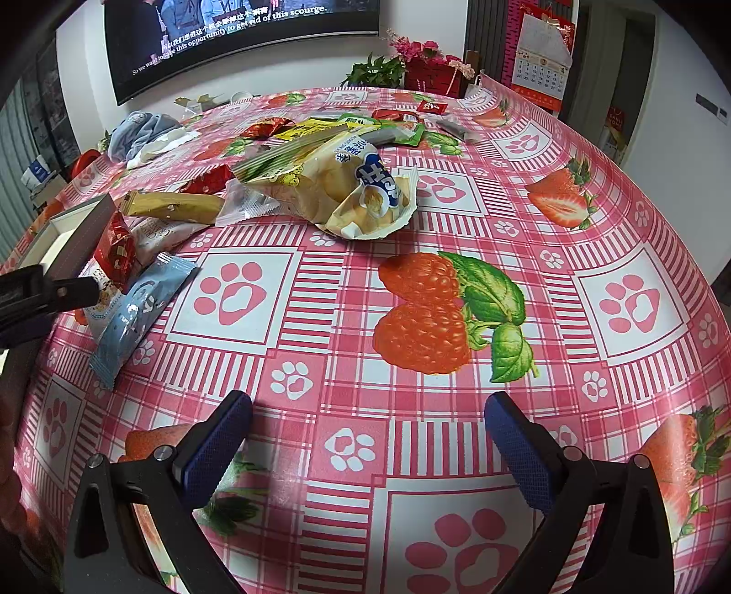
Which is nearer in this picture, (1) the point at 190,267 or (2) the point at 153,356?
(2) the point at 153,356

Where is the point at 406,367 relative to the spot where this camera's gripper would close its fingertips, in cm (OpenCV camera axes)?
(1.6, -1.2, -0.5)

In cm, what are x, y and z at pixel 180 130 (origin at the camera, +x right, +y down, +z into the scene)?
(-34.5, -33.4, 34.9)

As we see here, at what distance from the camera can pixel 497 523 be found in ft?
0.266

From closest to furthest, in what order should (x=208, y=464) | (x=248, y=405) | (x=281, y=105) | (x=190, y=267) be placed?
(x=208, y=464) → (x=248, y=405) → (x=190, y=267) → (x=281, y=105)

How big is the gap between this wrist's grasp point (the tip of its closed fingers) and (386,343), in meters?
0.023

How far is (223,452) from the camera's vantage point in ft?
0.254

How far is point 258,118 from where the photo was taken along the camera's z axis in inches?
14.41

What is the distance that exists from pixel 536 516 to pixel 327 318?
0.448ft

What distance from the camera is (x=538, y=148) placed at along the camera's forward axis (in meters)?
0.239

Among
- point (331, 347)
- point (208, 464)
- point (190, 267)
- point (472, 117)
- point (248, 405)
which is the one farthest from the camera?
point (472, 117)

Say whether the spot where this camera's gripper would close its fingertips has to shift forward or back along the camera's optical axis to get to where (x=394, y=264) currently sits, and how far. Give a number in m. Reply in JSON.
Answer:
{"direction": "forward", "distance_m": 0.029}

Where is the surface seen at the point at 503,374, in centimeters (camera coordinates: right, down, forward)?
(6.4, 2.9, 12.1)

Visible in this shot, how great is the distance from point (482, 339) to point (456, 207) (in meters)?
0.114

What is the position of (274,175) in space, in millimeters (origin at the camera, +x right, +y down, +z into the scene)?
(-53, -78, 140)

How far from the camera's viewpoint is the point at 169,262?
15.2 centimetres

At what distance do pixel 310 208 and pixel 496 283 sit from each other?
117mm

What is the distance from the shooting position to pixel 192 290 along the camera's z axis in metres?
0.149

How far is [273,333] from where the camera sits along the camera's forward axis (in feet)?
0.438

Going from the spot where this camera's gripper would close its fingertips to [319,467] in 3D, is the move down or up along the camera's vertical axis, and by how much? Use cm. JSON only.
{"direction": "down", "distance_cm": 2.4}

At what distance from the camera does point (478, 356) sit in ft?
0.414

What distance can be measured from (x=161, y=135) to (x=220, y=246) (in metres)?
0.451

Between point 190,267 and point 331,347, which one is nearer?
point 331,347

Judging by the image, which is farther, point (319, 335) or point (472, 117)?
point (472, 117)

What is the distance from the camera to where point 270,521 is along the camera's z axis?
8.3cm

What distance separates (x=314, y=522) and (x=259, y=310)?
10.5 cm

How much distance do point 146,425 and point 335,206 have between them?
159 millimetres
